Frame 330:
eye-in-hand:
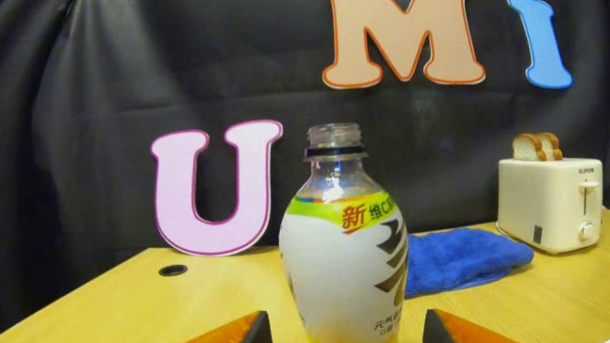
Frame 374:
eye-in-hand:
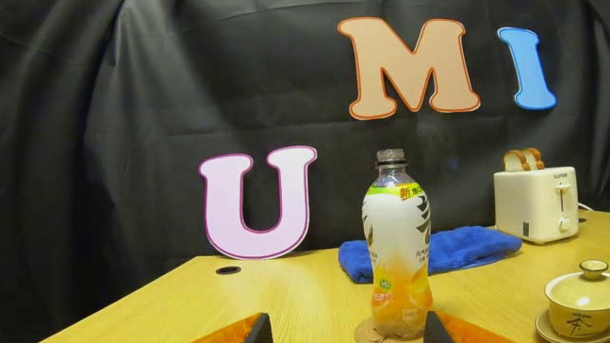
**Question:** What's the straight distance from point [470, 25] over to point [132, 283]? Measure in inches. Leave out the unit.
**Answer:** 49.7

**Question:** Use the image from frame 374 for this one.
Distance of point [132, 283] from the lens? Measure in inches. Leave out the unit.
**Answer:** 26.5

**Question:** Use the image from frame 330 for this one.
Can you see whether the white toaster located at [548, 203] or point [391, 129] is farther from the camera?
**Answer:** point [391, 129]

